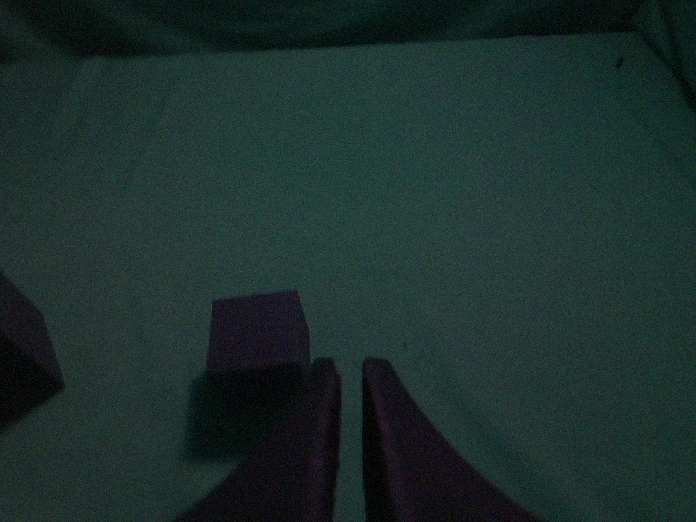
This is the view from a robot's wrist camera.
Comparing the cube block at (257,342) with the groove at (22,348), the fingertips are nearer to the cube block.
